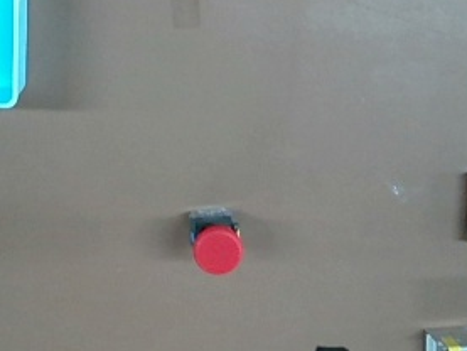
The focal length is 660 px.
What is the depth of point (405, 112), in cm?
57.6
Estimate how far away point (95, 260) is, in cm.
58.2
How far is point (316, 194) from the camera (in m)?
0.58
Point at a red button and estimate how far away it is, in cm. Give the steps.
Pixel: (220, 250)
Endpoints: (218, 225), (218, 274)
Span in the image = 274 - 225 = 49 px
True span ≈ 3.8 cm
Distance from the camera = focal length × true span / span in the image = 660 × 3.8 / 49 = 51.2 cm
